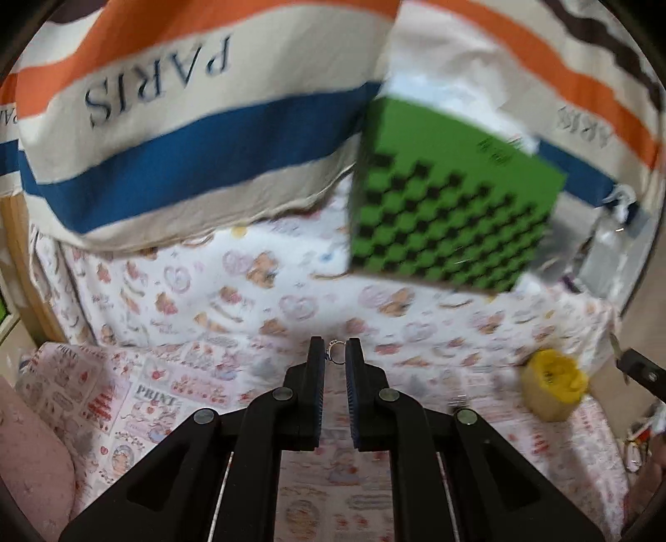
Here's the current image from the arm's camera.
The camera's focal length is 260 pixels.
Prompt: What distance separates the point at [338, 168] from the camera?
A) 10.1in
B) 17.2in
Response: A) 10.1in

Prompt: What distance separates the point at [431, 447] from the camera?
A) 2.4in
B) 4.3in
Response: A) 2.4in

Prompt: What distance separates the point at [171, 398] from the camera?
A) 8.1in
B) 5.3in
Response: A) 8.1in

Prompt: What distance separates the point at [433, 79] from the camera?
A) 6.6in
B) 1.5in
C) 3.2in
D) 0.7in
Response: A) 6.6in

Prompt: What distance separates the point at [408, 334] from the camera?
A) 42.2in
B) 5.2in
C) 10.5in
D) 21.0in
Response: C) 10.5in

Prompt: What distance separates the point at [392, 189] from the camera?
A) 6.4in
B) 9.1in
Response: A) 6.4in

